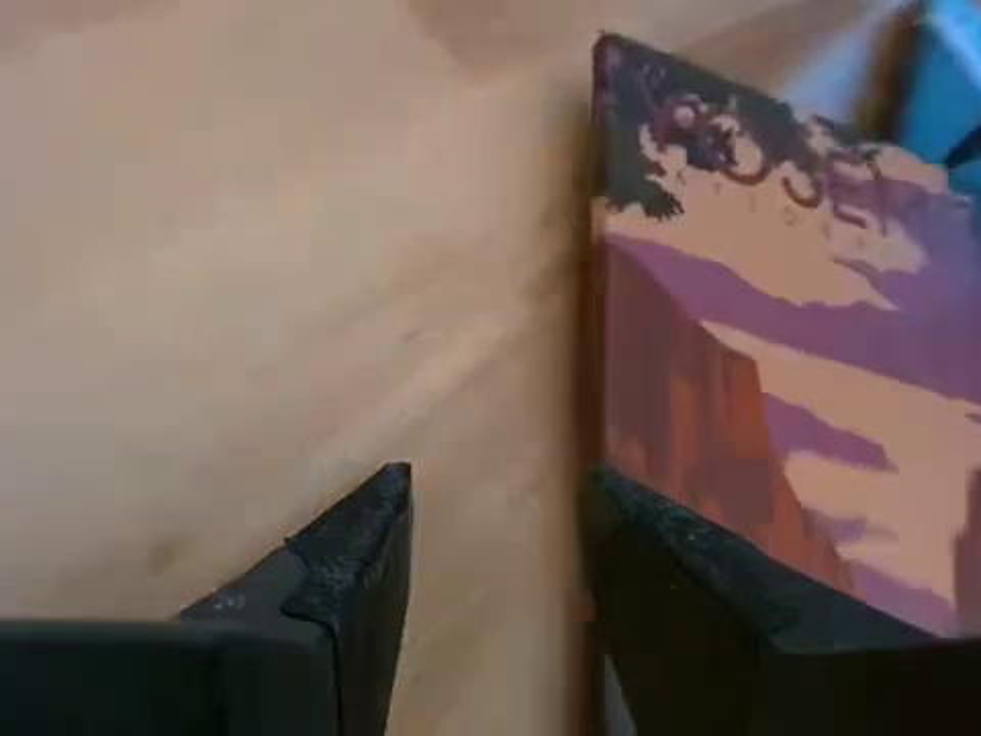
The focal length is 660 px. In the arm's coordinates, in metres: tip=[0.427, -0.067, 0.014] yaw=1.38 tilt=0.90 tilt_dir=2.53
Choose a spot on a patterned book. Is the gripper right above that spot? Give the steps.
Patterned book: pixel (832, 348)
Spot straight below the gripper: (455, 499)
Error right in the picture ~ 0.086 m
Error up in the picture ~ 0.039 m
Picture right, in the arm's axes = (cos(yaw), sin(yaw)) = (cos(1.38), sin(1.38)) = (0.190, 0.982)
Picture up, in the arm's axes = (-sin(yaw), cos(yaw)) = (-0.982, 0.190)
Move = error right * picture right + error up * picture up = 0.086 * (0.190, 0.982) + 0.039 * (-0.982, 0.190) = (-0.022, 0.092) m
Goal = tip + move = (0.427, -0.067) + (-0.022, 0.092) = (0.405, 0.025) m
Length of the move = sqrt((-0.022)**2 + 0.092**2) = 0.095 m
Lined up (within 0.02 m)? 0.095 >= 0.02, so no
